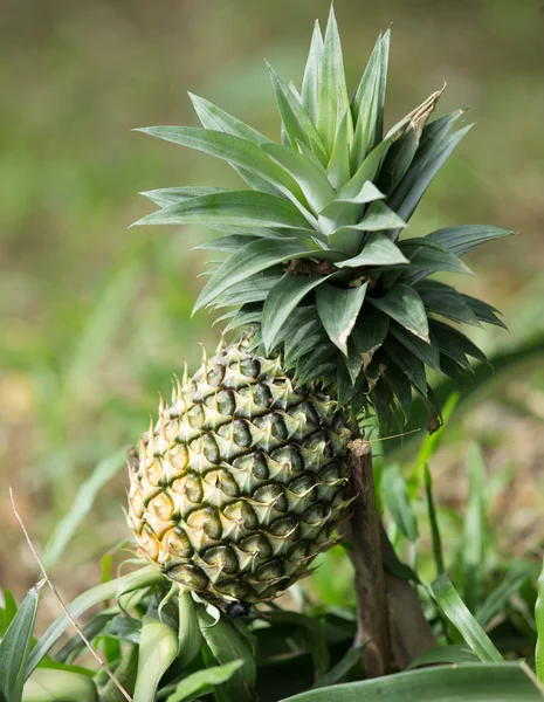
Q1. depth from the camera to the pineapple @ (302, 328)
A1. About 26.4 in

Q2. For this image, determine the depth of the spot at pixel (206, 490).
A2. About 26.4 in

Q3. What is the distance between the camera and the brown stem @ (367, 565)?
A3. About 28.3 in

